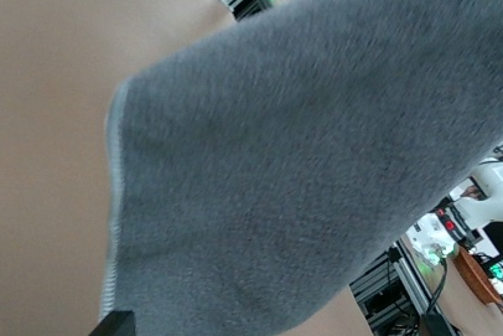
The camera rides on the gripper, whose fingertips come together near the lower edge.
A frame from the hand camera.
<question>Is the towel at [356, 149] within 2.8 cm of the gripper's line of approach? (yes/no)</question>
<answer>No.</answer>
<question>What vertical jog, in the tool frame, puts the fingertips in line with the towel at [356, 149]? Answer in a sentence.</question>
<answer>In the end effector's frame, the vertical correction needed to align with the towel at [356, 149] is 58 mm up.</answer>
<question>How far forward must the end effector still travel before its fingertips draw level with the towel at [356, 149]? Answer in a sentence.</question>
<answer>Measured along the approach axis, the fingertips are short of the towel at [356, 149] by 17 mm.</answer>
